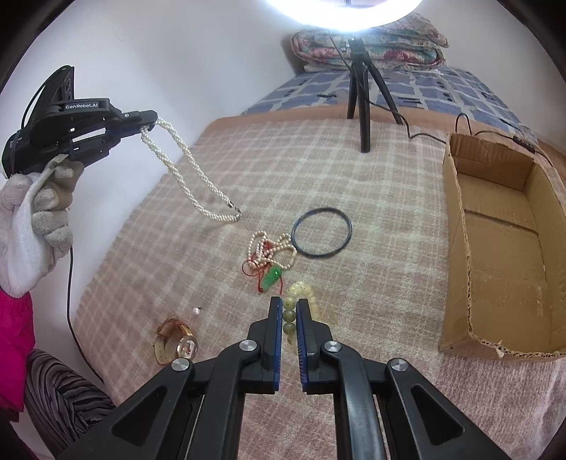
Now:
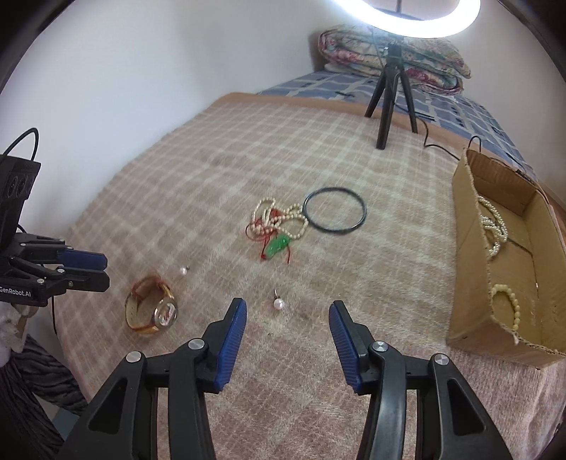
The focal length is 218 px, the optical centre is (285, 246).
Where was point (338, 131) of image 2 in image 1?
[321, 141]
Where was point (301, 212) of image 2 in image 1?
[290, 242]
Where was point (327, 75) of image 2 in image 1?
[308, 76]
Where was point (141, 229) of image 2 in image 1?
[156, 275]
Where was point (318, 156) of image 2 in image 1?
[303, 176]
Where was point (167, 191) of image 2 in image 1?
[172, 236]
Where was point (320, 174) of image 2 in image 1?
[305, 197]
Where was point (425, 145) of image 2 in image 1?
[410, 137]
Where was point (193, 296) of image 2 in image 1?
[208, 331]
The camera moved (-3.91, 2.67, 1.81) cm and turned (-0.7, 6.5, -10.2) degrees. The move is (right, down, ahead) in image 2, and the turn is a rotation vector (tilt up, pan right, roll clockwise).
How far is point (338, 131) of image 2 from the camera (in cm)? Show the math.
In image 1: (321, 141)
Lens distortion: too large to triangulate
Depth by eye ~ 34.9 cm
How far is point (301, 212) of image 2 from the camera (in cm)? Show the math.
In image 1: (290, 242)
Lens distortion: small
With the camera's turn undone = (290, 242) rotated by (0.7, -6.5, 10.2) degrees = (266, 238)
Shift in x = 266 - 301 = -35 px
Pixels from centre = 266 - 285 = -19 px
Depth = (focal length * move right - pixels from centre * move ahead) / shift = (218 * (-3.91) - (-19) * 1.81) / (-35) = (-852.38 - (-34.39)) / (-35) = -817.99 / (-35) = 23.4 cm
